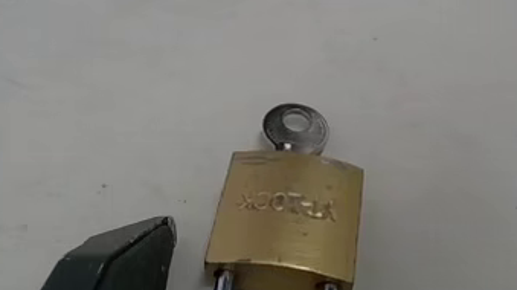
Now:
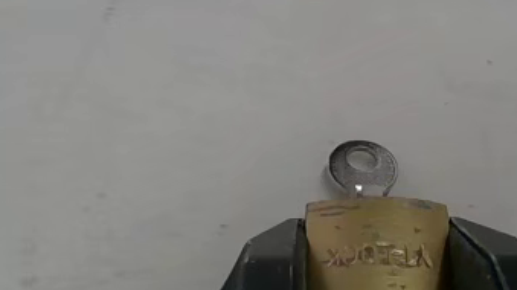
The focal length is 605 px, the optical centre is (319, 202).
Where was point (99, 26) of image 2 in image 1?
[0, 1]
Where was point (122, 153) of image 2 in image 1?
[10, 119]
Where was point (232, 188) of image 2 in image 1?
[114, 152]
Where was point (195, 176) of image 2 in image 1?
[80, 141]
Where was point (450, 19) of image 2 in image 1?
[344, 1]
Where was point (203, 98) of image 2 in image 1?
[95, 69]
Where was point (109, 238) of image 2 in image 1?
out of view
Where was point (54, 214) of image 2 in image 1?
out of view
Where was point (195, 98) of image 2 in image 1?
[88, 69]
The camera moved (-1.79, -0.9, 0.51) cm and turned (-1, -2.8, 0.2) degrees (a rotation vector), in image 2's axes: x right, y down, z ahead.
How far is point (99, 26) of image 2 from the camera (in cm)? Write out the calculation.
In image 1: (0, 1)
Lens distortion: small
Without the rotation = (0, 1) rotated by (1, 2.8, -0.2) degrees = (34, -5)
Parallax in x = 34 - 99 = -65 px
Pixels from centre = 34 - 319 = -285 px
Depth = (focal length * move right - pixels from centre * move ahead) / parallax = (605 * (-1.79) - (-285) * 0.51) / (-65) = (-1082.95 - (-145.35)) / (-65) = -937.6 / (-65) = 14.4 cm
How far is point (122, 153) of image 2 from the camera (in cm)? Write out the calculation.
In image 1: (10, 119)
Lens distortion: small
Without the rotation = (10, 119) rotated by (1, 2.8, -0.2) degrees = (45, 111)
Parallax in x = 45 - 122 = -77 px
Pixels from centre = 45 - 319 = -274 px
Depth = (focal length * move right - pixels from centre * move ahead) / parallax = (605 * (-1.79) - (-274) * 0.51) / (-77) = (-1082.95 - (-139.74)) / (-77) = -943.21 / (-77) = 12.2 cm
